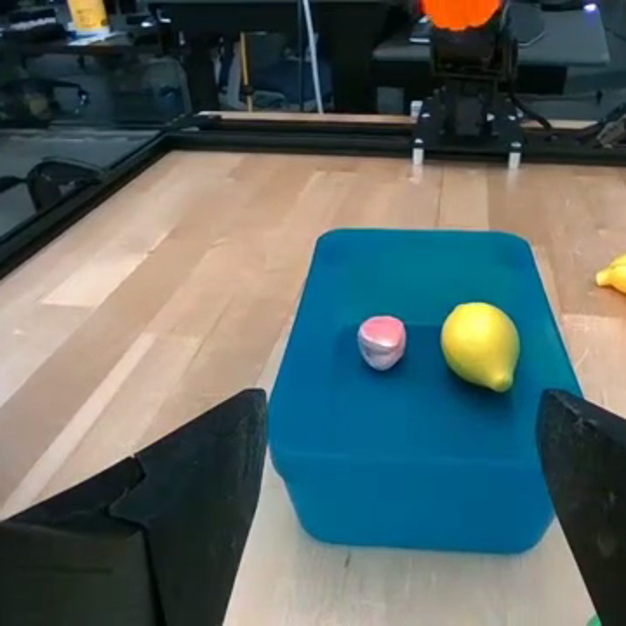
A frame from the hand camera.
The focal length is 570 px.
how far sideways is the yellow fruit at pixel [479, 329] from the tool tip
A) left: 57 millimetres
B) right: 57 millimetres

B

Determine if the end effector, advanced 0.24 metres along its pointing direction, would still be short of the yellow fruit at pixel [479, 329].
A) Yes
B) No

B

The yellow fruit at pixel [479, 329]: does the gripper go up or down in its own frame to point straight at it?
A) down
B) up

A

